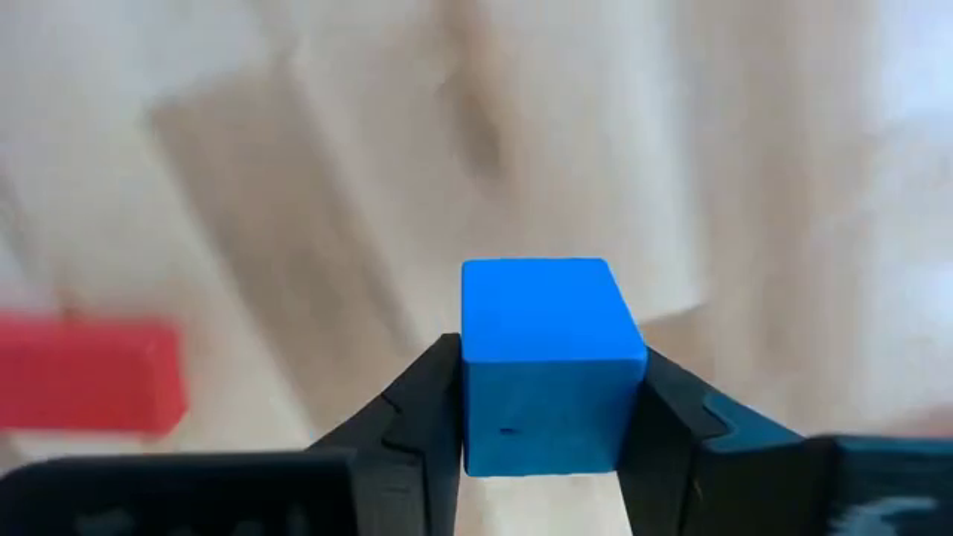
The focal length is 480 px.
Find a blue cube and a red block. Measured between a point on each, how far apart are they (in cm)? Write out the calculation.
Blue cube: pixel (554, 347), depth ≈ 7.9 cm
Red block: pixel (91, 378), depth ≈ 13.4 cm
Offset in the image plane ≈ 12.3 cm
Depth offset = 13.4 − 7.9 = 5.5 cm
Straight-line distance = √(offset in the image plane² + depth offset²) = √(12.3² + 5.5²) = 13.5 cm
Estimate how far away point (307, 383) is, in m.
0.153
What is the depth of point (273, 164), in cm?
12.9
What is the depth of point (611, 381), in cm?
7.8
